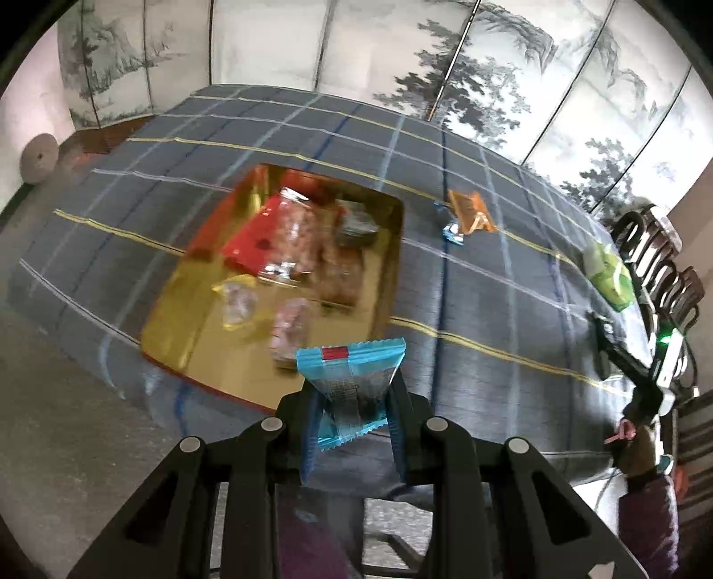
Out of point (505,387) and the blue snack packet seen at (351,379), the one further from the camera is point (505,387).
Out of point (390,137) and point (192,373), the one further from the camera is point (390,137).
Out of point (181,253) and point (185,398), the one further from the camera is point (181,253).
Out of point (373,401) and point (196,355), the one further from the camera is point (196,355).
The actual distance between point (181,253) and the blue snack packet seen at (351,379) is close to 0.259 m.
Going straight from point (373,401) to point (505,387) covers 0.219 m.
